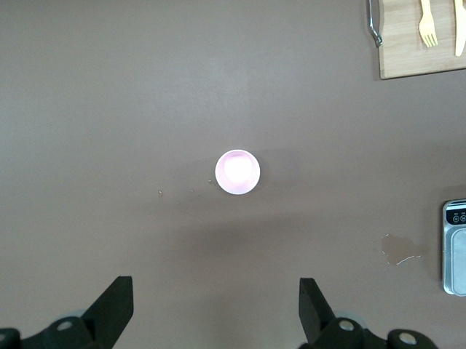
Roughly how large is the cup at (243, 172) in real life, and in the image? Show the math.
Physical span: about 8.6 cm
Opposite edges: (215, 172), (260, 172)
Apparent span = 260 - 215 = 45 px
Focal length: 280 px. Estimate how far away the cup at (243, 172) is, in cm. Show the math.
Depth = focal length * physical span / apparent span = 280 * 8.6 / 45 = 53.5 cm
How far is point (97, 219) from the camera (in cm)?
58.0
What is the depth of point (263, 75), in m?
0.53
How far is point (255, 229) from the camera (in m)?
0.58
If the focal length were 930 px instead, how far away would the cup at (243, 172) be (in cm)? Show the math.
Depth = focal length * physical span / apparent span = 930 * 8.6 / 45 = 177.7 cm
